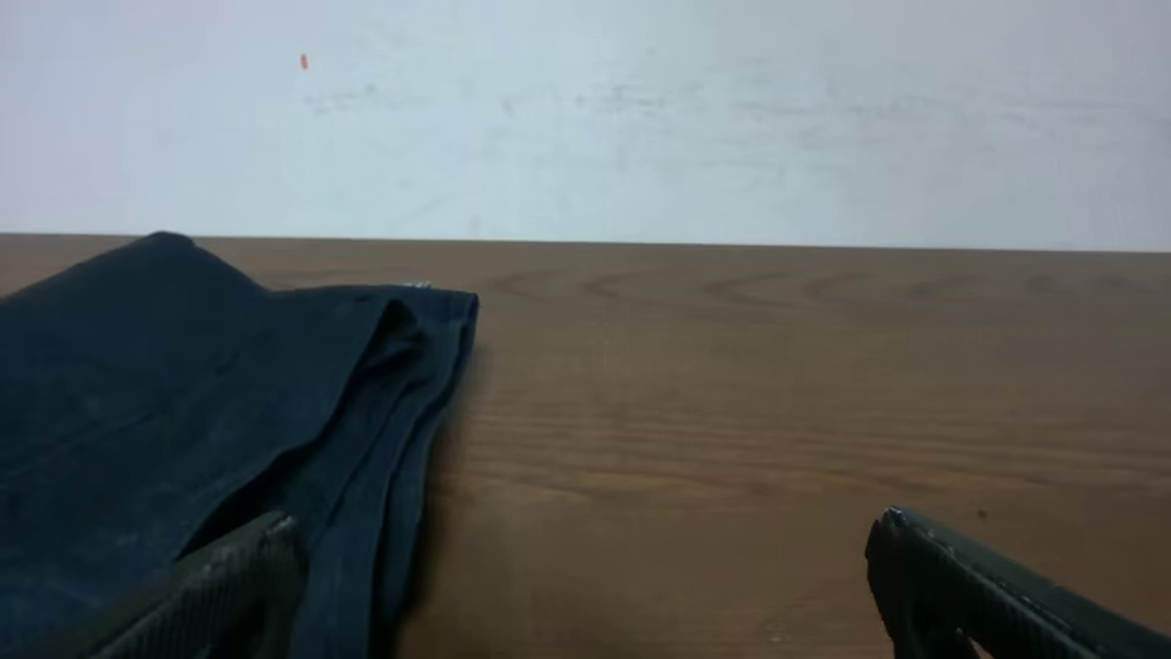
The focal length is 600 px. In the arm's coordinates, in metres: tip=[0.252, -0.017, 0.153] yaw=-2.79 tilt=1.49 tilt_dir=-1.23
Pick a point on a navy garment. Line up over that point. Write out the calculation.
Navy garment: pixel (216, 401)
Spot straight below the gripper: below the image
Offset right in the image ≈ -0.161 m
Offset up in the image ≈ 0.150 m
Image right, in the arm's axes = (cos(yaw), sin(yaw)) = (cos(-2.79), sin(-2.79)) = (-0.939, -0.344)
Image up, in the arm's axes = (-sin(yaw), cos(yaw)) = (0.344, -0.939)
Move = offset right × image right + offset up × image up = -0.161 × (-0.939, -0.344) + 0.150 × (0.344, -0.939) = (0.203, -0.085) m
Goal = tip + move = (0.252, -0.017) + (0.203, -0.085) = (0.455, -0.102) m
Length of the move = √(0.203² + (-0.085)²) = 0.220 m
Lined up before moving (within 0.02 m)? 0.220 ≥ 0.02, so no
